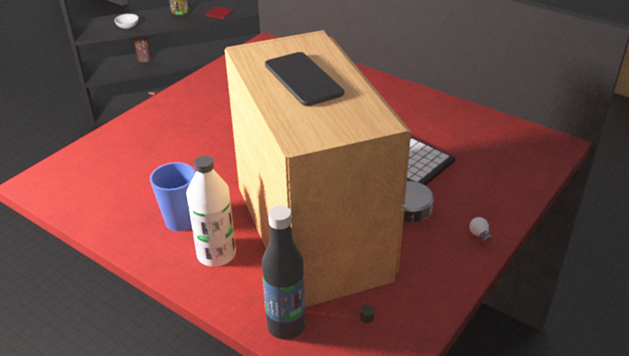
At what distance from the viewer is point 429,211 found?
1.252 m

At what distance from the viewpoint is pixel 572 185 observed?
5.009ft

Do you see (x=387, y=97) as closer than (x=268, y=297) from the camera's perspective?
No

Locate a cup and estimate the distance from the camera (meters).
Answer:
[174,197], 1.184 meters

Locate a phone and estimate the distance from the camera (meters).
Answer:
(304, 78), 1.055 meters

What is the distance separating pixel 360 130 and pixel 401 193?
129 mm

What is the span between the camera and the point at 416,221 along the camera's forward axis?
1248 millimetres

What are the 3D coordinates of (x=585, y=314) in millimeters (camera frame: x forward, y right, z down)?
(1856, 730, 367)

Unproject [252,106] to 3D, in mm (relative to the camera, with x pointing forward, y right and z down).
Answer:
(1040, -93, -108)

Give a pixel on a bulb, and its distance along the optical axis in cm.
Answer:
[481,229], 120.1 cm

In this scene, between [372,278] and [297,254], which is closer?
[297,254]

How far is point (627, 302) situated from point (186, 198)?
1316 mm

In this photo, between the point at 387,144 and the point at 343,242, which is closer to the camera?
the point at 387,144

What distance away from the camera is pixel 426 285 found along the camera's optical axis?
44.65 inches

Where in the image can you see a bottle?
(211,214)

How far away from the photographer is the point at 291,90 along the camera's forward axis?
103.2 cm

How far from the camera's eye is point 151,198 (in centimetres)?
131.9

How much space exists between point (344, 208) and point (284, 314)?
180mm

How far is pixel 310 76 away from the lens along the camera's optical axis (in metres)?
1.060

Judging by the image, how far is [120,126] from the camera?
4.969 feet

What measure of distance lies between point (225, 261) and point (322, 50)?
392 mm
